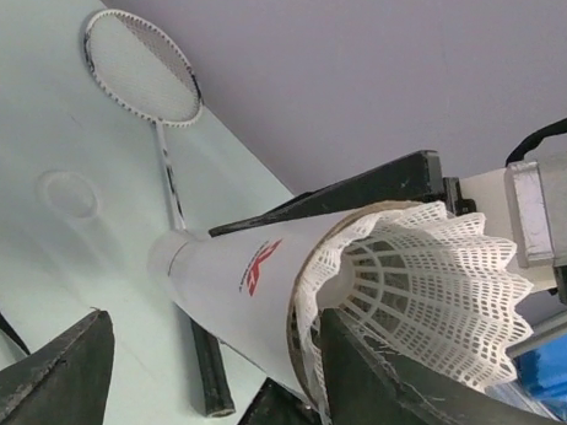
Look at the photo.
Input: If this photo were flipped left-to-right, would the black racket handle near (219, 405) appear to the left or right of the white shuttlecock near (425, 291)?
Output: Right.
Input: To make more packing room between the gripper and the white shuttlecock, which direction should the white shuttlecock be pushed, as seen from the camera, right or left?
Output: Right.
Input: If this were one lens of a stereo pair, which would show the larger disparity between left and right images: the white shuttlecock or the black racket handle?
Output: The white shuttlecock.
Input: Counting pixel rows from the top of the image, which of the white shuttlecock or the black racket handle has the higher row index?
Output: The black racket handle.
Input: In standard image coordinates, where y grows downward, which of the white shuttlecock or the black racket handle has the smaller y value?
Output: The white shuttlecock.
